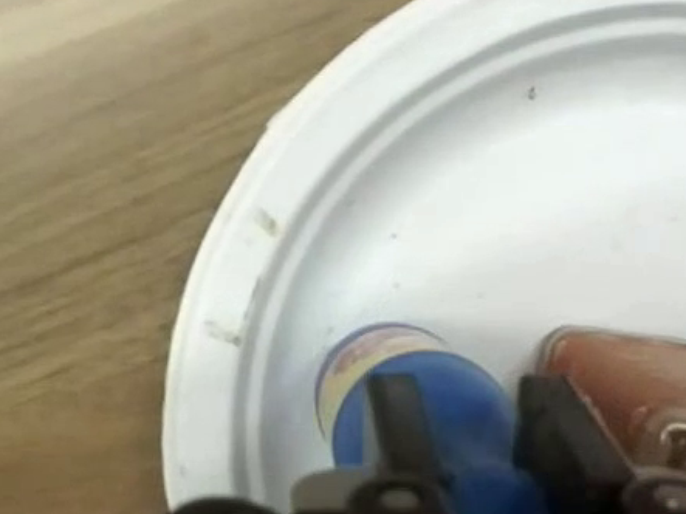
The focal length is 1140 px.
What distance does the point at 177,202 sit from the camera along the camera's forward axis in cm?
26.0

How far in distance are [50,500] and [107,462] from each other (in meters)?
0.017

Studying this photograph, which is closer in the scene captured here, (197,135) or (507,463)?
(507,463)

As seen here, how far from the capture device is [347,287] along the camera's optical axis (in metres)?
0.262

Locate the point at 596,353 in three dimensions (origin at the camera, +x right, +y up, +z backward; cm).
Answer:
(5.4, -2.1, -24.5)

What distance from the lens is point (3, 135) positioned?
0.837 feet

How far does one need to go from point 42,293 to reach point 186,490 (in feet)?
0.187

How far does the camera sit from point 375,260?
0.262 metres

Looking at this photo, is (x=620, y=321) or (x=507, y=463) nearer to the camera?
(x=507, y=463)

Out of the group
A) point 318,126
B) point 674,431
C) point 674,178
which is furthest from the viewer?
point 674,178

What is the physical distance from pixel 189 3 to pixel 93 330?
3.07 inches

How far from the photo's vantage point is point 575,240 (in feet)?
0.870

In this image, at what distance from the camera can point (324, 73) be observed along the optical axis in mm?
240

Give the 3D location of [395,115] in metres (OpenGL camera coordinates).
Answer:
(0.011, 0.030, -0.244)

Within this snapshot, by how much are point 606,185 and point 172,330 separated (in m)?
0.105

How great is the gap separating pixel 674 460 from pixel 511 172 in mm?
92

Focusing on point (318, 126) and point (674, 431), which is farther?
point (318, 126)

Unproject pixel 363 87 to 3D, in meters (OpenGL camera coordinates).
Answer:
(0.004, 0.035, -0.239)

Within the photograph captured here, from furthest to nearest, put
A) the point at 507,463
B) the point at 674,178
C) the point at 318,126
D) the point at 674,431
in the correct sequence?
the point at 674,178
the point at 318,126
the point at 674,431
the point at 507,463

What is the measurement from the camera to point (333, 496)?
135mm

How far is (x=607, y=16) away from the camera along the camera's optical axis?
24.2cm

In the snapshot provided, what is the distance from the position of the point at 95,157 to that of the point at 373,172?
0.064 meters

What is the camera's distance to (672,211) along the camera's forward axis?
0.870 feet
